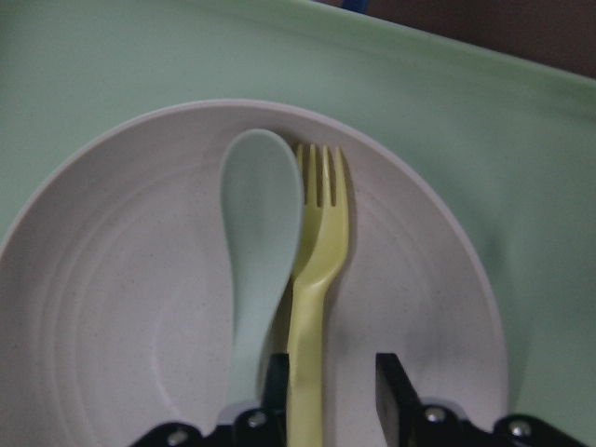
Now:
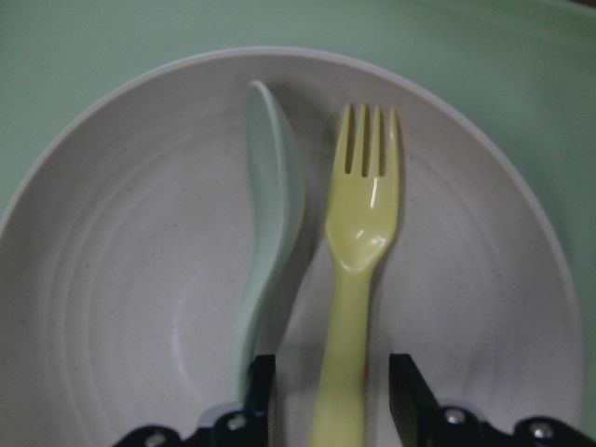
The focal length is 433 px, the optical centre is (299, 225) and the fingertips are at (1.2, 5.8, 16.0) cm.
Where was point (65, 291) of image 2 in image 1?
[54, 318]
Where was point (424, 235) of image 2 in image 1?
[373, 256]
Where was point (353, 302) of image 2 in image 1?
[311, 319]
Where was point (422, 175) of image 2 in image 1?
[368, 205]
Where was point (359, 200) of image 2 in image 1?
[313, 226]
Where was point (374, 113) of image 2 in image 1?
[323, 151]
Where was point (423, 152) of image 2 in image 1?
[367, 185]
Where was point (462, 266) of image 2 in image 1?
[406, 284]
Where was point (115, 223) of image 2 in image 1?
[98, 254]
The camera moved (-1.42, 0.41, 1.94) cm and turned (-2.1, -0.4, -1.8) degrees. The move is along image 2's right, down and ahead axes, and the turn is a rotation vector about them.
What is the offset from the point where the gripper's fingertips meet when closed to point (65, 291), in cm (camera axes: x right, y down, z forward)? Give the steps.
In image 1: (54, 318)
Lens distortion: small
With the camera's turn undone = (54, 318) rotated by (2.1, 0.4, 1.8) degrees = (57, 294)
Disparity in x = 57 − 65 = -8 px, too small to triangulate
Depth by eye ≈ 16.4 cm
Right of the camera = (x − centre x) × depth / focal length = (65 − 299) × 16.4 / 433 = -8.9 cm
Down from the camera = (y − centre y) × depth / focal length = (291 − 225) × 16.4 / 433 = 2.5 cm
From the fingertips = (right, down, depth) − fingertips = (-8.9, 2.5, 16.4) − (1.2, 5.8, 16.0) = (-10.1, -3.3, 0.4) cm
If I closed now, would that point be between the fingertips? no
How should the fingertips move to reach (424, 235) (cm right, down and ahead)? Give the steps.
In image 1: (373, 256)
Lens distortion: small
With the camera's turn undone = (373, 256) rotated by (2.1, 0.4, 1.8) degrees = (375, 242)
Disparity in x = 375 − 424 = -49 px
Pixels from centre = 375 − 299 = 76 px
Depth = (focal length × move right − pixels from centre × move ahead) / disparity = (433 × (-1.42) − 76 × 1.94) / (-49) = (-614.86 − 147.44) / (-49) = -762.3 / (-49) = 15.6 cm
Right of the camera = (x − centre x) × depth / focal length = (424 − 299) × 15.6 / 433 = 4.5 cm
Down from the camera = (y − centre y) × depth / focal length = (235 − 225) × 15.6 / 433 = 0.4 cm
From the fingertips = (right, down, depth) − fingertips = (4.5, 0.4, 15.6) − (1.2, 5.8, 16.0) = (3.3, -5.4, -0.4) cm
If I closed now, would that point be between the fingertips? no
